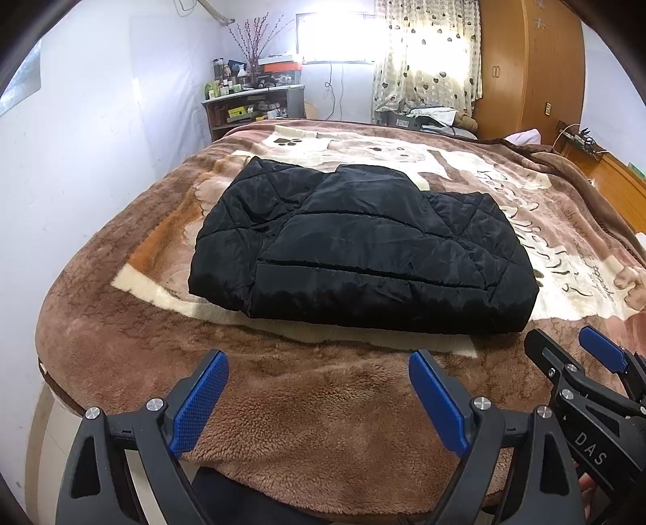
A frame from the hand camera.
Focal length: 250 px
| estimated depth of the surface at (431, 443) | 212 mm. |
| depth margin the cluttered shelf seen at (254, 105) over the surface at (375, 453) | 1366 mm. |
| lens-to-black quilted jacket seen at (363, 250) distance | 289 mm. |
